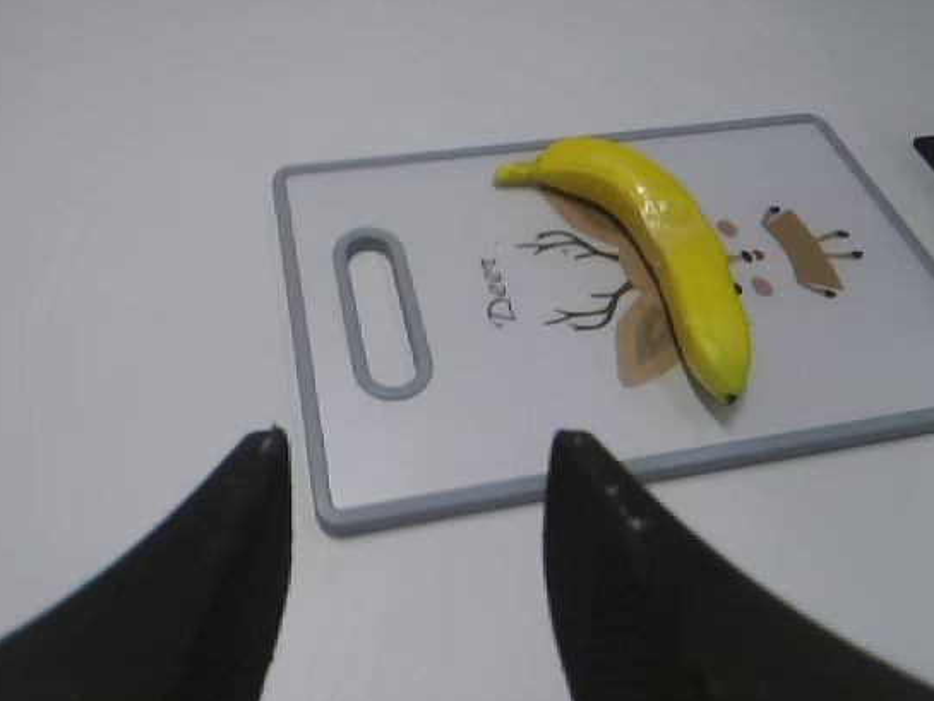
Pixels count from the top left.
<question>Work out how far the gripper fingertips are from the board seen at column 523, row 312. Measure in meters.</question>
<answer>0.328 m.</answer>
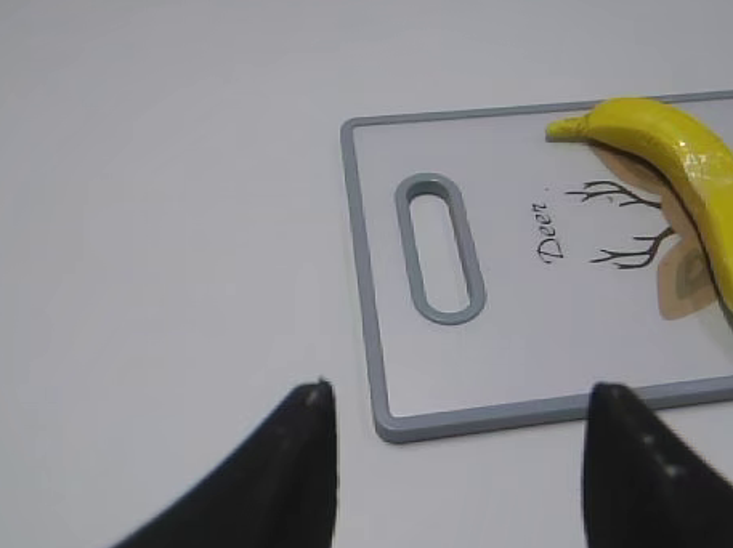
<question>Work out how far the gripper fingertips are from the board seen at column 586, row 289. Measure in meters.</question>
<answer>0.316 m.</answer>
